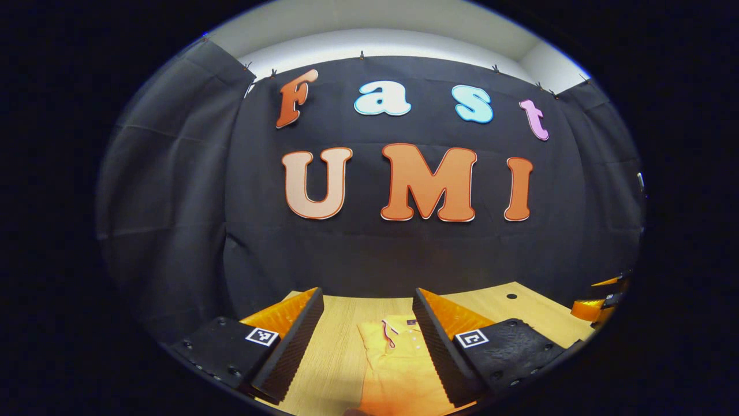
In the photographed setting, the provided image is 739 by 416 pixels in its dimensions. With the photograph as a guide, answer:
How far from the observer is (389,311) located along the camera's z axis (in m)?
0.625

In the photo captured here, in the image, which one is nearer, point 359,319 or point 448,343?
point 448,343

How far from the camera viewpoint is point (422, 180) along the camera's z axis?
0.656 meters

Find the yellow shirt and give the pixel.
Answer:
[395,358]

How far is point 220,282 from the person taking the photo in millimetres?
528

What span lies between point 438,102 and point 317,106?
52.4 cm

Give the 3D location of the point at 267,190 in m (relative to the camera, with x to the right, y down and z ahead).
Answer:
(-0.431, -0.105, 0.700)

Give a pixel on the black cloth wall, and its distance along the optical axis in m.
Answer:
(375, 254), 0.710 m

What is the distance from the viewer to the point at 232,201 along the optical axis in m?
0.651

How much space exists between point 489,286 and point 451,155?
0.724 metres

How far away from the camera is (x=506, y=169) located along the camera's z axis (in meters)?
0.630

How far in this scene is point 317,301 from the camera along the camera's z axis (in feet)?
0.399

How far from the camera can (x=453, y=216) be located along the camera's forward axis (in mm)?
655

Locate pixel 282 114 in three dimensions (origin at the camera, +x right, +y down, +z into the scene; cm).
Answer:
(-39.5, -50.6, 67.0)

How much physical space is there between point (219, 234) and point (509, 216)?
1238 mm

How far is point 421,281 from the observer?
0.714 meters

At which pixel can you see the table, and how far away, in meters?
[338,346], 0.405 meters

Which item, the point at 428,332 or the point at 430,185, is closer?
the point at 428,332

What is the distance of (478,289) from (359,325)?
1.953ft

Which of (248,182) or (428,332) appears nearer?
(428,332)
